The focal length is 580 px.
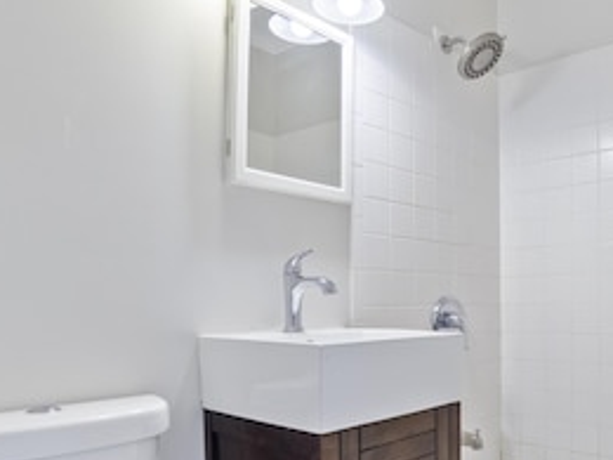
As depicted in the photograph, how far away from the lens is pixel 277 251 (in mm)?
1630

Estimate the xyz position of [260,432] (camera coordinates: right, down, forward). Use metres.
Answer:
(-0.09, 0.44, 1.27)

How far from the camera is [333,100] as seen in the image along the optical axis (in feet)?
5.84

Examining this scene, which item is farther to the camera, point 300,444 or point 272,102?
point 272,102

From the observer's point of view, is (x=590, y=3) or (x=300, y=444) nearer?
(x=300, y=444)

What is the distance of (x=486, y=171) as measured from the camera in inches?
88.3

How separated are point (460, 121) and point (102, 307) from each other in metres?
1.39

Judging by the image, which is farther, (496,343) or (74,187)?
(496,343)

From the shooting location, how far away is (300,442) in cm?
116

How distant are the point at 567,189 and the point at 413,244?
66 cm

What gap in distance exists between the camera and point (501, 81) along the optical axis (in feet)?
7.71

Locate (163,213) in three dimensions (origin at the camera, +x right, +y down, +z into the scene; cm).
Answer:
(-29, -2, 146)

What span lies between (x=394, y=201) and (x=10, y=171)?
1014mm

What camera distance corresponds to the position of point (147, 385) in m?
1.38

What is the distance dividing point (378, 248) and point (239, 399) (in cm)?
71

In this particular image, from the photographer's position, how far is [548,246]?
2.11m

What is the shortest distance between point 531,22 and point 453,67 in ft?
1.43

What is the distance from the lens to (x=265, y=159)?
1.61 metres

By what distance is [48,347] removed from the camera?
1272mm

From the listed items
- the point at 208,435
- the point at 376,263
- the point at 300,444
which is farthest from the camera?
the point at 376,263

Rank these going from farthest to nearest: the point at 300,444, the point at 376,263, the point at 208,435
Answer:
1. the point at 376,263
2. the point at 208,435
3. the point at 300,444

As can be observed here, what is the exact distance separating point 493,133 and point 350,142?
808mm

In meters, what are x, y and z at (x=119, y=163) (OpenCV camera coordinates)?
(-0.37, -0.12, 1.42)
